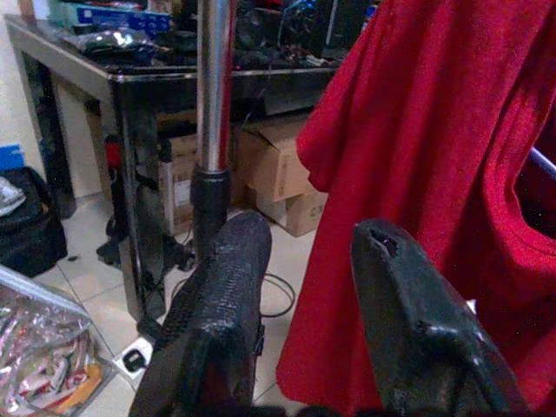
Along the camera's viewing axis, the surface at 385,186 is 30.3cm out.
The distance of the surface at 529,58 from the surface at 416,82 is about 6.9cm.
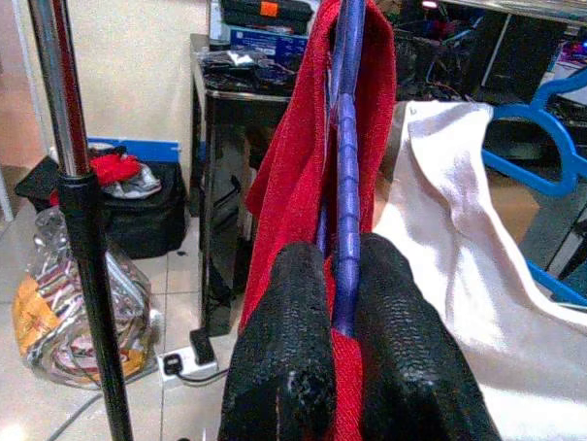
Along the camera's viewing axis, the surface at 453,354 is 6.2cm out.
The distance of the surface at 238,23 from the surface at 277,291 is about 118.3cm.
